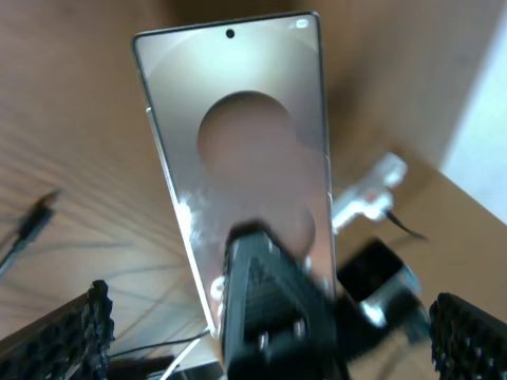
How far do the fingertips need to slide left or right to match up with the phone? Left: 19 millimeters.
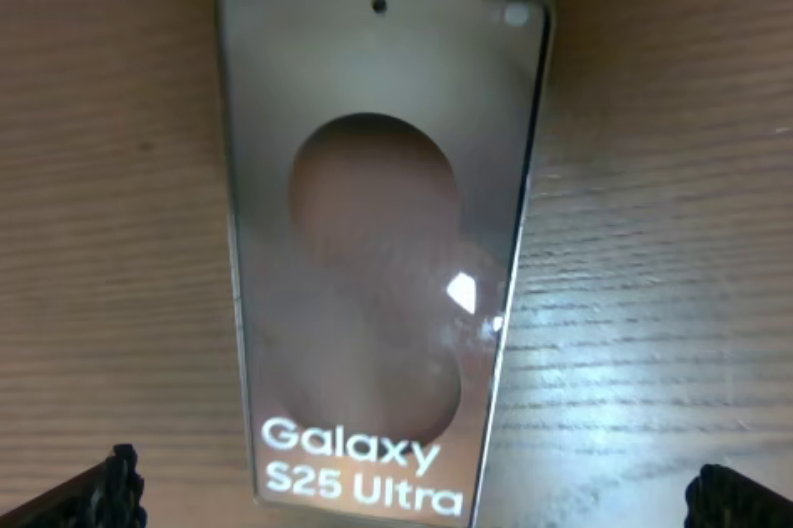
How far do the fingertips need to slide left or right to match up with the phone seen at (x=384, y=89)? Left: 10 millimeters.
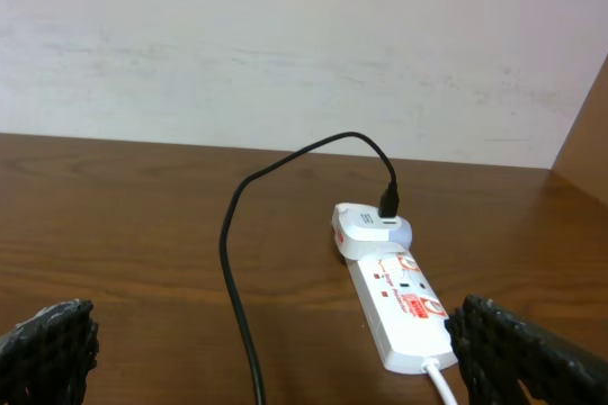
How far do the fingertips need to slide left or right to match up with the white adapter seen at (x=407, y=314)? Right: 117 millimeters.
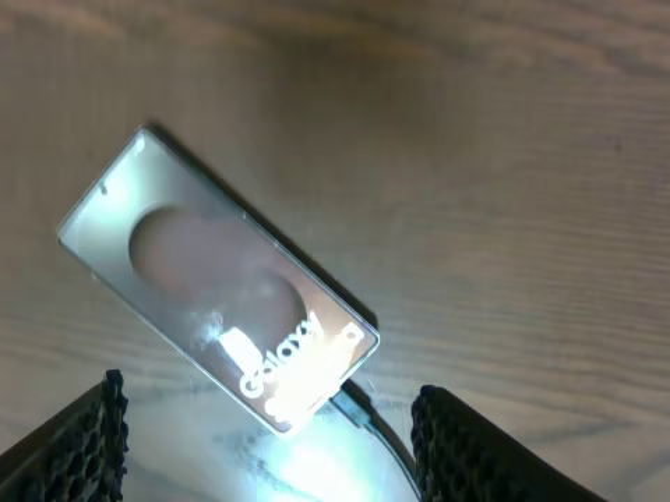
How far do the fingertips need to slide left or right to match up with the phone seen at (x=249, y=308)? Left: 17 millimeters.
